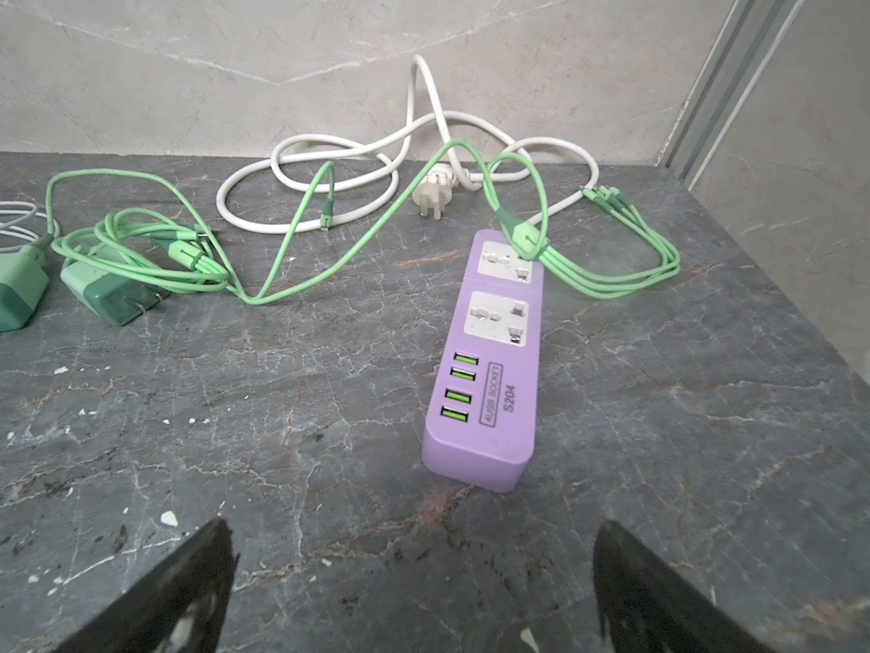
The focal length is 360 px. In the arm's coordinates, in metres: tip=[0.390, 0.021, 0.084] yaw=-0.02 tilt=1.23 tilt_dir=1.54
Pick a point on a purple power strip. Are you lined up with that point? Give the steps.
Purple power strip: pixel (485, 430)
Going straight down, the gripper lands at: (408, 594)
Error right in the picture ~ 0.033 m
Error up in the picture ~ 0.053 m
Picture right, in the arm's axes = (cos(yaw), sin(yaw)) = (cos(-0.02), sin(-0.02)) = (1.000, -0.020)
Picture up, in the arm's axes = (-sin(yaw), cos(yaw)) = (0.020, 1.000)
Move = error right * picture right + error up * picture up = 0.033 * (1.000, -0.020) + 0.053 * (0.020, 1.000) = (0.034, 0.052) m
Target = tip + move = (0.390, 0.021) + (0.034, 0.052) = (0.424, 0.073) m
Distance to move = sqrt(0.034**2 + 0.052**2) = 0.062 m
Lined up (within 0.02 m)? 0.062 >= 0.02, so no
